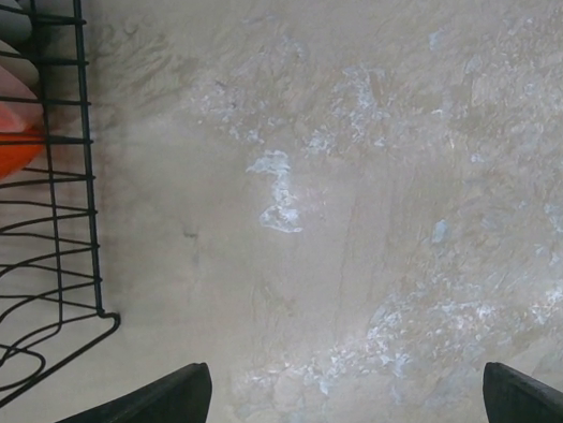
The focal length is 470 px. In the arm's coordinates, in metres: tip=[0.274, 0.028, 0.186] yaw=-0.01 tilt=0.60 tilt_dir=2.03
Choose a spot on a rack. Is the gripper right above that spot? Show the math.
Rack: pixel (10, 232)
Where the gripper would land: (422, 255)
Error right in the picture: about -0.361 m
Error up in the picture: about 0.002 m
Picture right, in the arm's axes = (cos(yaw), sin(yaw)) = (cos(-0.01), sin(-0.01)) = (1.000, -0.010)
Picture up, in the arm's axes = (-sin(yaw), cos(yaw)) = (0.010, 1.000)
Move = error right * picture right + error up * picture up = -0.361 * (1.000, -0.010) + 0.002 * (0.010, 1.000) = (-0.361, 0.006) m
Goal = tip + move = (0.274, 0.028) + (-0.361, 0.006) = (-0.087, 0.034) m
Length of the move = sqrt((-0.361)^2 + 0.006^2) = 0.361 m
Lined up (within 0.02 m)? 0.361 >= 0.02, so no
